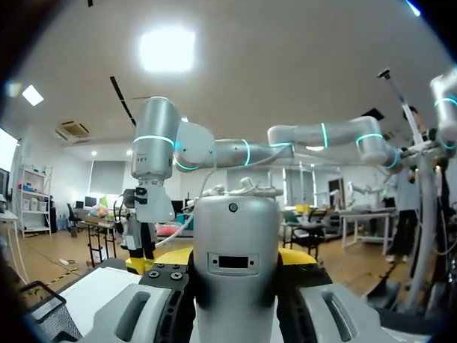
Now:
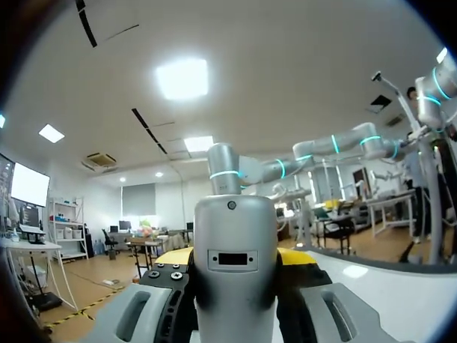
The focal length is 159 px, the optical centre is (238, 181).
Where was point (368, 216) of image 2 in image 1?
[339, 227]
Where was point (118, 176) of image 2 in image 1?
[90, 149]
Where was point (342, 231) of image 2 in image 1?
[311, 239]
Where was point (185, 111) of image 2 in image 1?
[163, 87]
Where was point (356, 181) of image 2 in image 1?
[331, 190]
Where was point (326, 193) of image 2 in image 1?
[298, 197]
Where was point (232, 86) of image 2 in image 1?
[218, 66]
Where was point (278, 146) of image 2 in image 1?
[256, 140]
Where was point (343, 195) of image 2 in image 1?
[315, 202]
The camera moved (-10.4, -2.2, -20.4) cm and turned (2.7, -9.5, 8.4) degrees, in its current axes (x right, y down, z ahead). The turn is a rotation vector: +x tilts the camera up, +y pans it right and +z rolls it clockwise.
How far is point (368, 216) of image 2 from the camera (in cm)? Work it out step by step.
In image 1: (339, 227)
Lens distortion: too large to triangulate
Estimated depth ≈ 332.6 cm
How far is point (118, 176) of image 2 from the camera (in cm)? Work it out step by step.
In image 1: (90, 149)
Lens distortion: too large to triangulate
Estimated depth ≈ 386.0 cm
